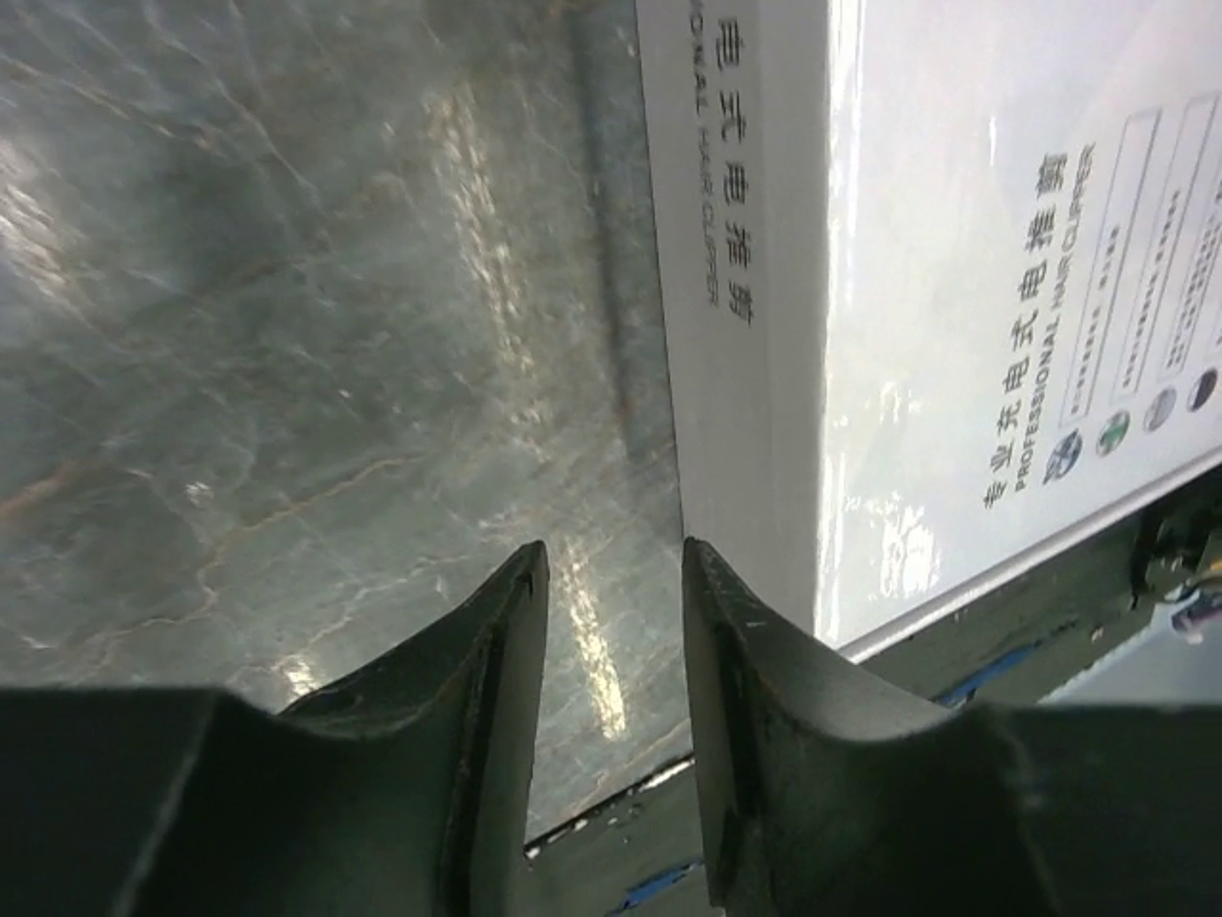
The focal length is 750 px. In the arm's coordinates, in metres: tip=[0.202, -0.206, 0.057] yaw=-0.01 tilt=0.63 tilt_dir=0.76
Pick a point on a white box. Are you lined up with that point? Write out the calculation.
White box: at (957, 199)
Spot straight below the gripper: (521, 454)
Offset right in the picture ≈ 0.066 m
Offset up in the picture ≈ 0.065 m
Picture right, in the arm's axes = (cos(yaw), sin(yaw)) = (cos(-0.01), sin(-0.01)) = (1.000, -0.010)
Picture up, in the arm's axes = (-sin(yaw), cos(yaw)) = (0.010, 1.000)
Move = offset right * picture right + offset up * picture up = 0.066 * (1.000, -0.010) + 0.065 * (0.010, 1.000) = (0.067, 0.064) m
New position = tip + move = (0.202, -0.206) + (0.067, 0.064) = (0.269, -0.142) m
Distance to move = sqrt(0.067^2 + 0.064^2) = 0.093 m
Lined up (within 0.02 m)? 0.093 >= 0.02, so no
